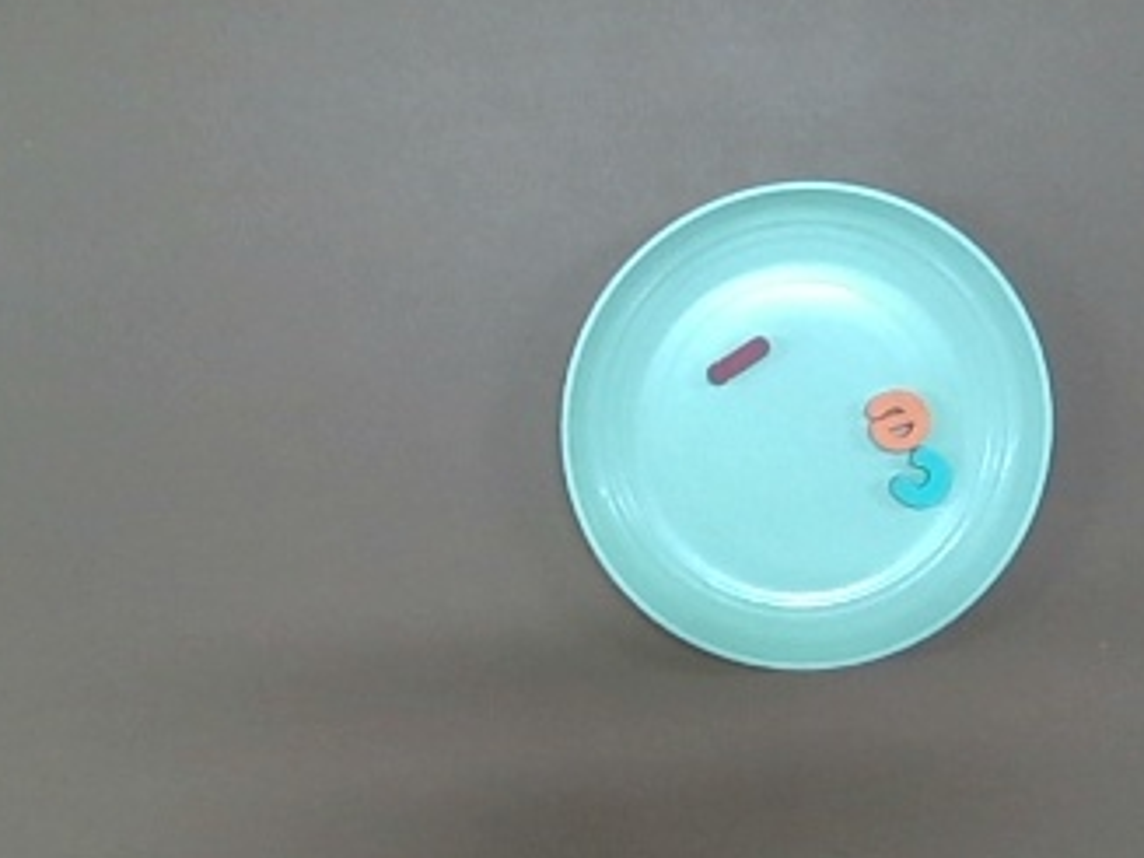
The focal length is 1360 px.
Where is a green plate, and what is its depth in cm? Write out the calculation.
Location: (743, 509)
Edges: (634, 599), (980, 253)
Apparent size = √((980 − 634)² + (599 − 253)²) = 489 px
True size ≈ 19.7 cm
Distance = focal length × true size ÷ apparent size = 1360 × 19.7 ÷ 489 = 54.8 cm
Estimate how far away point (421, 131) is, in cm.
55.9
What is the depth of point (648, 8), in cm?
54.8
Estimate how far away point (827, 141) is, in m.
0.554
